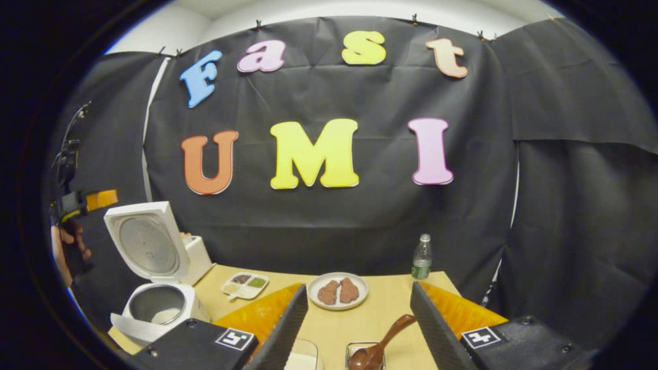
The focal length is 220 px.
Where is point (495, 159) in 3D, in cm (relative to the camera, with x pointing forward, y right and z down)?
(71.3, 73.1, -15.3)

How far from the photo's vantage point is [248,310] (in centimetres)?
9.2

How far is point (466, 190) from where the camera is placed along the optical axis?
2.409 ft

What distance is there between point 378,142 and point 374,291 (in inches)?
24.55

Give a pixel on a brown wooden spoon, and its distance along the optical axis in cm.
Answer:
[388, 338], 26.5 cm

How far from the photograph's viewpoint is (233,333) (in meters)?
0.061

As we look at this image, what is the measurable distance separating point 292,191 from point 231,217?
0.304 m

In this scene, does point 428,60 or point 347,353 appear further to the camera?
point 428,60

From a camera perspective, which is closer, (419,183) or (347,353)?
(347,353)

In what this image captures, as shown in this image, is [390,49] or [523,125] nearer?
[523,125]

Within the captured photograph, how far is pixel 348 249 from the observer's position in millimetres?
791

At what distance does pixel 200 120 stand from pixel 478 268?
151.5 cm

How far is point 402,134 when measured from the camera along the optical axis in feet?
2.568

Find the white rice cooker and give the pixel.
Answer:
[155, 311]

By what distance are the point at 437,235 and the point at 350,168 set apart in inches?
18.49

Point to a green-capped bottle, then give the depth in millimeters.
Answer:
[420, 258], 551 millimeters

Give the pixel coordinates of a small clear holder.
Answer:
[364, 369]

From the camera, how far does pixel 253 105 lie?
808 millimetres

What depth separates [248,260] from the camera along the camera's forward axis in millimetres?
823

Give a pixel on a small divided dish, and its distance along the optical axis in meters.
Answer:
(245,283), 0.634 meters

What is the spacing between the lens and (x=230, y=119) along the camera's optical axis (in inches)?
31.71

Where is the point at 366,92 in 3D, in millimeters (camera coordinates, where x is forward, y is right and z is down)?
(799, 143, -450)

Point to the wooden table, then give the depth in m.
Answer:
(388, 311), 0.474 m
